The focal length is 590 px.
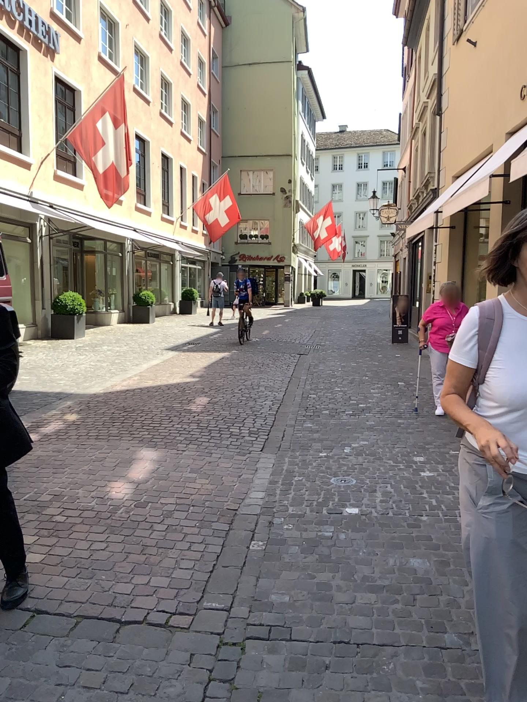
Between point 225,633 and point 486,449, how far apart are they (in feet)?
5.06

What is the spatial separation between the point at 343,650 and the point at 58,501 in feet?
7.40

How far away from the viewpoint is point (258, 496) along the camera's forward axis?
418 cm

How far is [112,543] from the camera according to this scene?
336 centimetres

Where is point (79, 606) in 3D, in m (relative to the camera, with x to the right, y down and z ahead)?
(-0.86, 1.20, 2.72)

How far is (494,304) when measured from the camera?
1.80m

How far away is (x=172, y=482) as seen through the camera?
4387 millimetres

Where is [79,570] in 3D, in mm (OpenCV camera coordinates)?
(-959, 1149, 3035)

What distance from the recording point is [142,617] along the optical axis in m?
2.66

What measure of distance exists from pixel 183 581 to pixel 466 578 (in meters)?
1.43

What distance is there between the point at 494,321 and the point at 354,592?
5.62ft

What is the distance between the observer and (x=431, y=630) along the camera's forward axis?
8.37 feet

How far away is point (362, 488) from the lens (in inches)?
169

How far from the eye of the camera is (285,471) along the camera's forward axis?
4695mm

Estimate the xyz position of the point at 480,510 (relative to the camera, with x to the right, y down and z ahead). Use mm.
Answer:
(653, 488, 1773)

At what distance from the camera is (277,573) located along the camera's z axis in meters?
3.08
